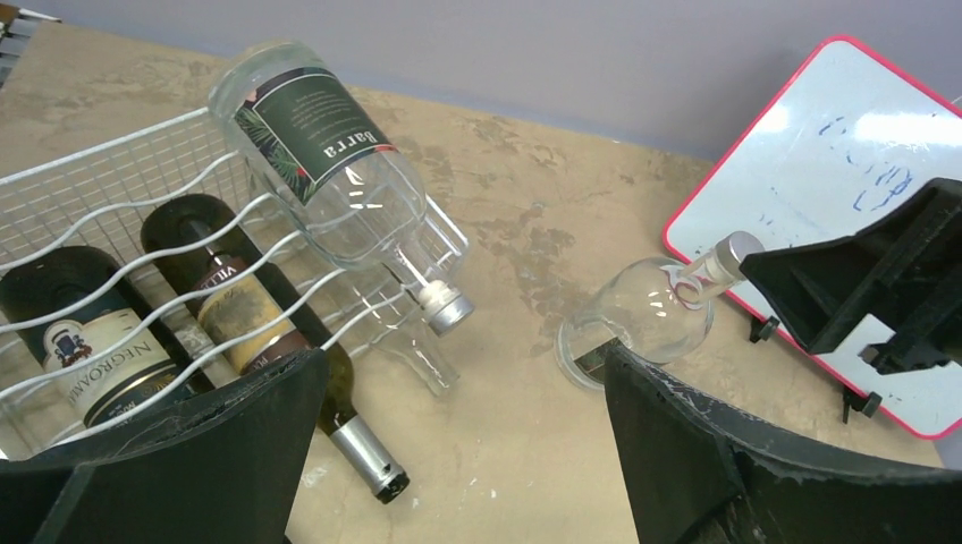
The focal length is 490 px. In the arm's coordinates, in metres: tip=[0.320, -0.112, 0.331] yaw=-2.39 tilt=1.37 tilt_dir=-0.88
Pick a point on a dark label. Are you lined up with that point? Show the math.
Dark label: at (312, 130)
Where the gripper would land if it went straight down: (365, 479)
Gap right in the picture ~ -0.074 m
Gap up in the picture ~ 0.187 m
Picture right, in the arm's axes = (cos(yaw), sin(yaw)) = (cos(-2.39), sin(-2.39)) = (-0.731, -0.683)
Picture up, in the arm's axes = (-sin(yaw), cos(yaw)) = (0.683, -0.731)
Move = gap right * picture right + gap up * picture up = -0.074 * (-0.731, -0.683) + 0.187 * (0.683, -0.731) = (0.182, -0.086) m
Goal = tip + move = (0.320, -0.112) + (0.182, -0.086) = (0.502, -0.198) m
Length of the move = sqrt(0.182**2 + (-0.086)**2) = 0.201 m
Lined up (within 0.02 m)? 0.201 >= 0.02, so no
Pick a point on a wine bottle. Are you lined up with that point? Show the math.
Wine bottle: at (249, 303)
Where the gripper would land if it went straight down: (365, 479)
Gap right in the picture ~ -0.104 m
Gap up in the picture ~ 0.114 m
Picture right, in the arm's axes = (cos(yaw), sin(yaw)) = (cos(-2.39), sin(-2.39)) = (-0.731, -0.683)
Picture up, in the arm's axes = (-sin(yaw), cos(yaw)) = (0.683, -0.731)
Move = gap right * picture right + gap up * picture up = -0.104 * (-0.731, -0.683) + 0.114 * (0.683, -0.731) = (0.154, -0.012) m
Goal = tip + move = (0.320, -0.112) + (0.154, -0.012) = (0.474, -0.124) m
Length of the move = sqrt(0.154**2 + (-0.012)**2) = 0.154 m
Lined up (within 0.02 m)? 0.154 >= 0.02, so no
